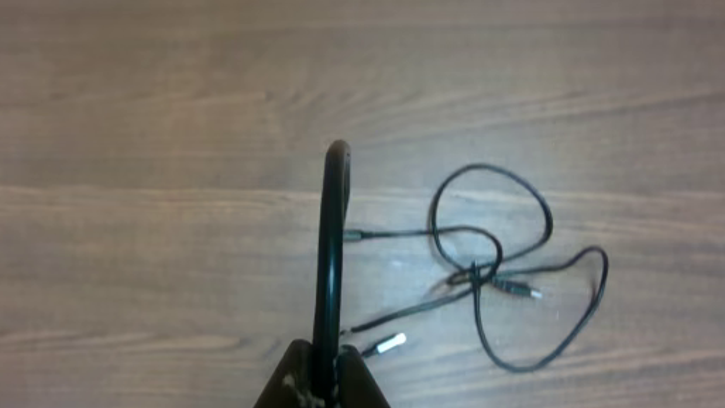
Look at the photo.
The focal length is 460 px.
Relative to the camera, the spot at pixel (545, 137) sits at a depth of 54 cm.
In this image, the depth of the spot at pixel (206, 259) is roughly 50 cm.
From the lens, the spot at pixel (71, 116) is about 54 cm away.
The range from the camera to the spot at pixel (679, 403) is 47 cm.
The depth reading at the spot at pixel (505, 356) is 48 cm.
